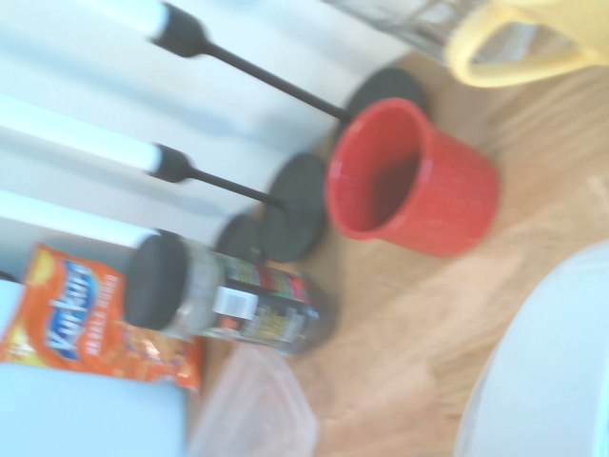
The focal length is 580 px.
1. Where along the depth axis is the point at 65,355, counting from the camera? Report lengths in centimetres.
57.4
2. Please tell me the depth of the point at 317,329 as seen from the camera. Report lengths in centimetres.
43.7
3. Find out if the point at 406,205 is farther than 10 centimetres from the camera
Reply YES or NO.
YES.
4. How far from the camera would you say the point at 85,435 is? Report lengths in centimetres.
57.2
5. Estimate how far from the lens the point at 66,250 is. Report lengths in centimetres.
63.6
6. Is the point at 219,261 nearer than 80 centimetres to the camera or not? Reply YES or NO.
YES.
